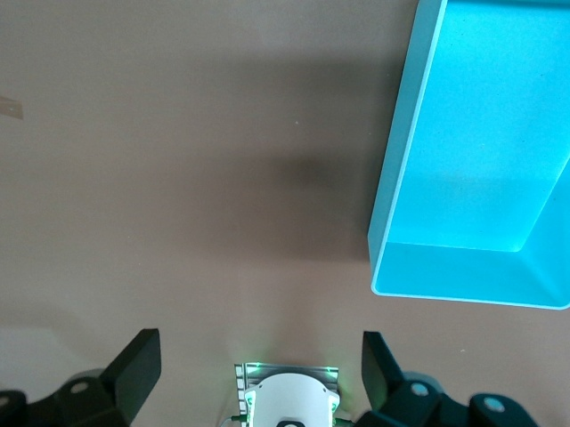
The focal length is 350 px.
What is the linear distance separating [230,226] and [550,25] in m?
0.433

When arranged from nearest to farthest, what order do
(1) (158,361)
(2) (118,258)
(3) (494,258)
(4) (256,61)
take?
(1) (158,361), (4) (256,61), (3) (494,258), (2) (118,258)

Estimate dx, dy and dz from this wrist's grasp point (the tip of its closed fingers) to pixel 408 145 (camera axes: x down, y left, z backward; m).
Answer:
(-0.125, -0.124, -0.158)

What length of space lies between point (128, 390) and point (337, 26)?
1.213 ft

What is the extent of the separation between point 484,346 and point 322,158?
1.489 ft

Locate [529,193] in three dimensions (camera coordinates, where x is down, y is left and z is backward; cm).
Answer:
(-2.8, -31.4, -44.3)

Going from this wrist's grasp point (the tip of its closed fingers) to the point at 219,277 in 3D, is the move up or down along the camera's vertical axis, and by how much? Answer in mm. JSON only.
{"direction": "down", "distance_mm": 40}

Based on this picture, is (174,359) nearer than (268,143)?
No

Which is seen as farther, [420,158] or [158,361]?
[420,158]

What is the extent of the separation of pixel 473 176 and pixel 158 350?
42.3 centimetres

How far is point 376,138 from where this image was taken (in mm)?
418

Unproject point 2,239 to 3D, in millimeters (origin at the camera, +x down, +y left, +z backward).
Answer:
(38, 440, -527)

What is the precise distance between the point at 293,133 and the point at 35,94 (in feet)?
1.033

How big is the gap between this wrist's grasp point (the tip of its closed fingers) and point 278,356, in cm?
51.3

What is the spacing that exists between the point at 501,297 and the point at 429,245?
112mm

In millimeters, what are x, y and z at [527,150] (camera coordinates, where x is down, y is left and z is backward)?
(-78, -293, -416)

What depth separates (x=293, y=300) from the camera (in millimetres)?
561

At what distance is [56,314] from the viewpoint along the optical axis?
607mm

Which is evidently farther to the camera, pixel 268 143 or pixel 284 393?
pixel 284 393

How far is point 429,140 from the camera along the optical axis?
41.8cm

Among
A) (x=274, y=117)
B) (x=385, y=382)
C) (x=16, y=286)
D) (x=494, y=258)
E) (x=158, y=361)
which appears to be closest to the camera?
(x=385, y=382)

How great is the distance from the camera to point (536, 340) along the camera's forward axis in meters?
0.582

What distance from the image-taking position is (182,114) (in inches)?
16.33

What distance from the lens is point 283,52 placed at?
14.76 inches

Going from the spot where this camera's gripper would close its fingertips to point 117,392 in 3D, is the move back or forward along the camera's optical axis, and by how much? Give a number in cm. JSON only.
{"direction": "back", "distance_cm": 5.1}

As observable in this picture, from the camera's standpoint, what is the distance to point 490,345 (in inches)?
23.39

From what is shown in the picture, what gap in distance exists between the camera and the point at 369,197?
46.0 cm
